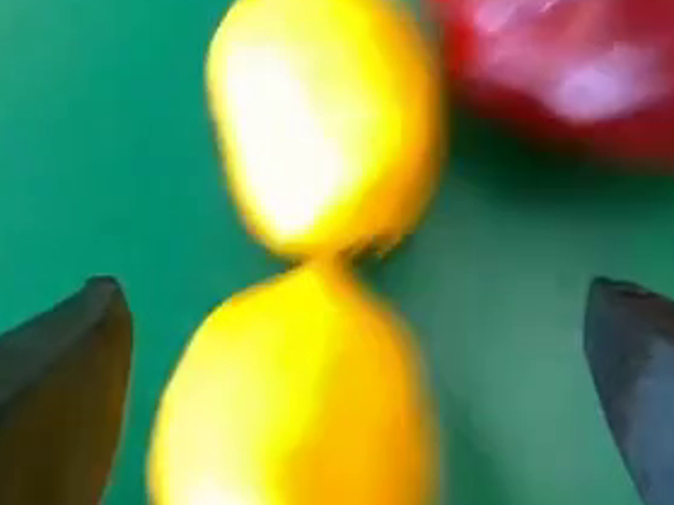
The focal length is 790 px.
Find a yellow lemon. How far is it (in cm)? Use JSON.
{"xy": [293, 469], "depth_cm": 12.1}
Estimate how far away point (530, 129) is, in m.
0.165
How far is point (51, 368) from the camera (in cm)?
7.8
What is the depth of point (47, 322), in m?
0.090
